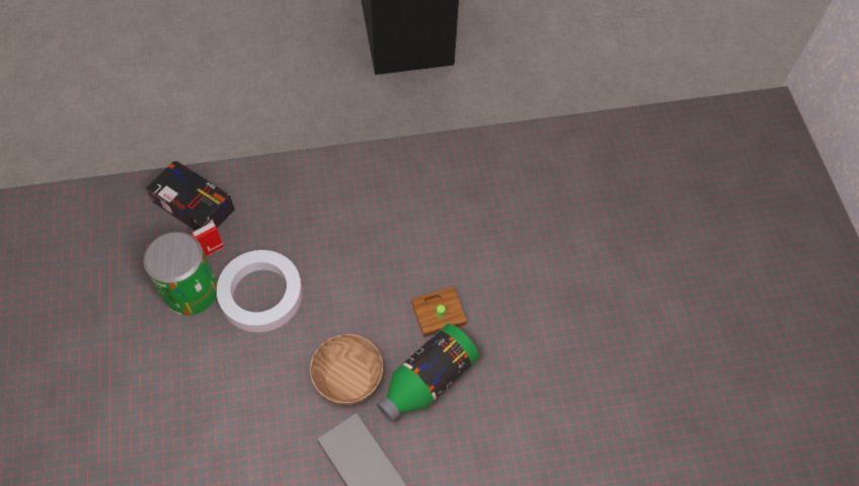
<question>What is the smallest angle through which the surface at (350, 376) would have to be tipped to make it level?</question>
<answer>0°</answer>
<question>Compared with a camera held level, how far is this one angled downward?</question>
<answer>61°</answer>
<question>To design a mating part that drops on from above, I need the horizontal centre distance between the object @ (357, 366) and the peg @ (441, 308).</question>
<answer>15 cm</answer>
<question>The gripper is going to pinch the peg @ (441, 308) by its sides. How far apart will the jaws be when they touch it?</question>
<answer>1 cm</answer>
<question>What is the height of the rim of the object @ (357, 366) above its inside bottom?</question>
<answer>4 cm</answer>
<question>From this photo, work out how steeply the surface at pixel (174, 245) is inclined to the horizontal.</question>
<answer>0°</answer>
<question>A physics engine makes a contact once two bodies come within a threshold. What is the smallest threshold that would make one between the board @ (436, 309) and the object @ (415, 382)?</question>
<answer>1 cm</answer>
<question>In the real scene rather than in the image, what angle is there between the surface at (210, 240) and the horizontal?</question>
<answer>90°</answer>
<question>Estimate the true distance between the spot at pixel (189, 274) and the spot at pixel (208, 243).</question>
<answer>12 cm</answer>
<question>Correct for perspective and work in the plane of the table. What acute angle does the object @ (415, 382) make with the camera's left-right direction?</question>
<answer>44°</answer>
